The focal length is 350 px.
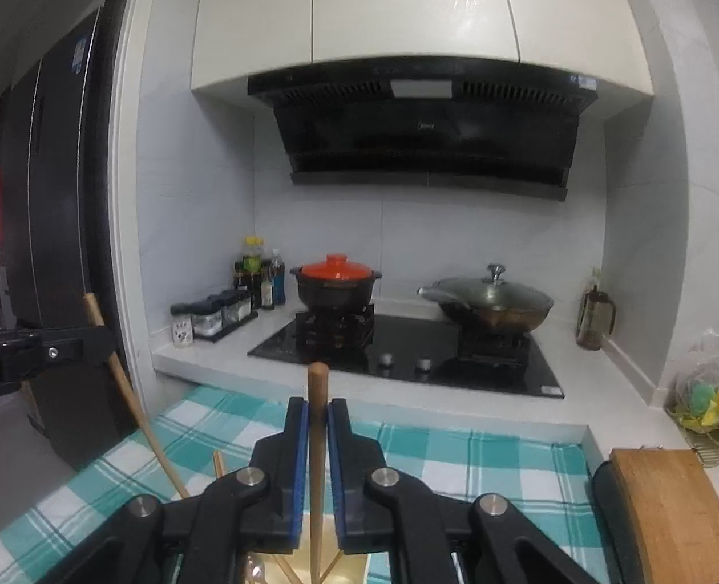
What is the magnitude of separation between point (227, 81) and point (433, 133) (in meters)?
0.579

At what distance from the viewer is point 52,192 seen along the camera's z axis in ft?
2.334

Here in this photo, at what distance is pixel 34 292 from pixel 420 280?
1391 millimetres

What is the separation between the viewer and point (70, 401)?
35.19 inches

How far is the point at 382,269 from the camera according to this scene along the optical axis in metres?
1.187

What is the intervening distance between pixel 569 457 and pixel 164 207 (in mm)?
1082

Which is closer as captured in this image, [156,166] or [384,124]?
[156,166]

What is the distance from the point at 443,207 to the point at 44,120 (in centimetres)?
136.1

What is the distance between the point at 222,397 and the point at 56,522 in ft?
1.493

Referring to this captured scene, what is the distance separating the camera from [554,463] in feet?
1.687

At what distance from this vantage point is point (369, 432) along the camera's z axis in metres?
0.615

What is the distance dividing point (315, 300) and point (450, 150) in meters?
0.565

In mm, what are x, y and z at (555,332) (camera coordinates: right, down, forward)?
(663, 122, 1042)

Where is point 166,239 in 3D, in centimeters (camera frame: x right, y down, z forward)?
(-49.8, -14.6, 81.2)

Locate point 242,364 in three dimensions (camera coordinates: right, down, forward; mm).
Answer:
(-266, 166, 760)

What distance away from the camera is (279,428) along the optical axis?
62.1 cm

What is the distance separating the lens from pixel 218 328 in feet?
2.980

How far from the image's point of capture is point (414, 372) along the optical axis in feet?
2.483

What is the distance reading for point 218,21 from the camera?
0.732 metres

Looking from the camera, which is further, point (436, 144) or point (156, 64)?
point (436, 144)

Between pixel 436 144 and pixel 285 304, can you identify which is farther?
pixel 285 304
